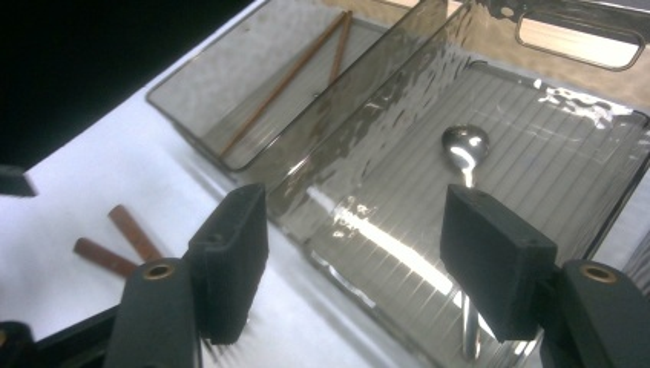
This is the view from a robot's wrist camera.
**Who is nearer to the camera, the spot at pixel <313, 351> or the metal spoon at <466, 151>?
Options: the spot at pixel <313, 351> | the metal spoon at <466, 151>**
the spot at pixel <313, 351>

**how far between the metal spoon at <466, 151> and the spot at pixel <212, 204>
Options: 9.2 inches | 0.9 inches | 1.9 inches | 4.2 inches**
9.2 inches

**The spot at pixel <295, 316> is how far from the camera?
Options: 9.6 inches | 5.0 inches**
9.6 inches

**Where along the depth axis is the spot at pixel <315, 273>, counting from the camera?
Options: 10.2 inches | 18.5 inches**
10.2 inches

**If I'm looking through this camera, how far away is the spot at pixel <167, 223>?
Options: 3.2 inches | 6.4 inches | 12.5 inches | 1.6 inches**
12.5 inches

